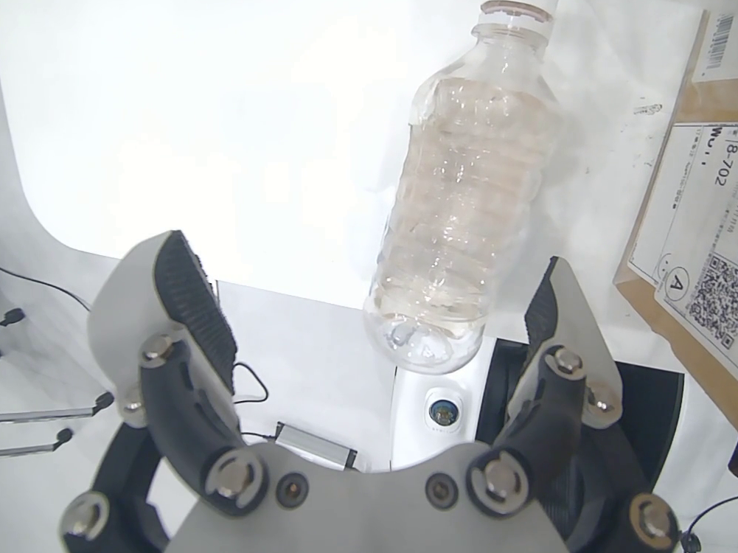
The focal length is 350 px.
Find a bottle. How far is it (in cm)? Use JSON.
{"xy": [484, 126], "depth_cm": 14.0}
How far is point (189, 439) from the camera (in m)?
0.068
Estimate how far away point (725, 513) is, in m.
0.987
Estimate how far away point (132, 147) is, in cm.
24.2
